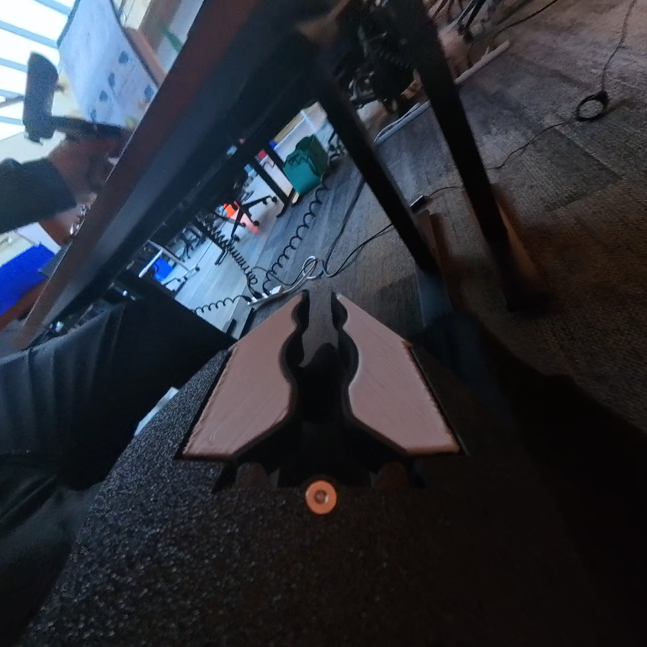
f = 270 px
For point (209, 325) versus point (285, 71), closer to the camera is point (285, 71).
For point (576, 253) versus point (63, 160), closer to the camera is point (63, 160).
For point (225, 230) versus point (558, 125), closer to the camera is point (558, 125).
The distance of point (63, 160) from point (558, 125) is about 1.318 m.
From the viewpoint of this photo, point (106, 411) is 0.348 m away.
